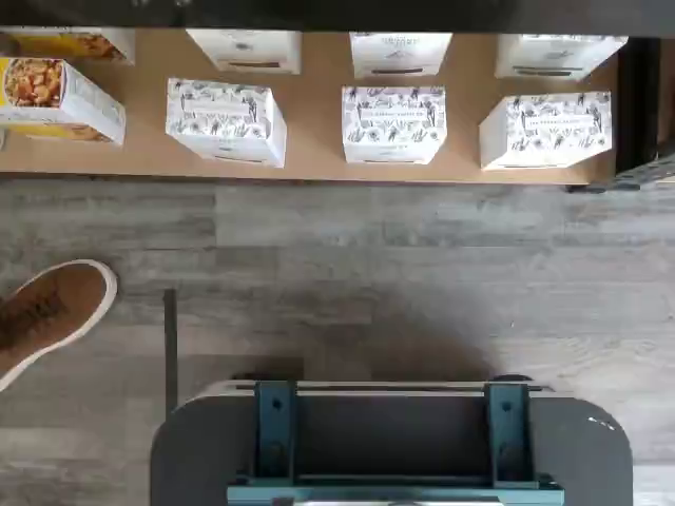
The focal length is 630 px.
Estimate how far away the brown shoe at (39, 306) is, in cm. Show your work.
Actual span: about 11.4 cm
Edge pixels: (24, 284), (66, 345)
Span in pixels = sqrt((66 - 24)^2 + (345 - 284)^2) = 74 px
Depth = focal length * actual span / span in pixels = 630 * 11.4 / 74 = 97.1 cm
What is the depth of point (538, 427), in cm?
67.5
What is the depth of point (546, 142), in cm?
75.1
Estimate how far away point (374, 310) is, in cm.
100.9
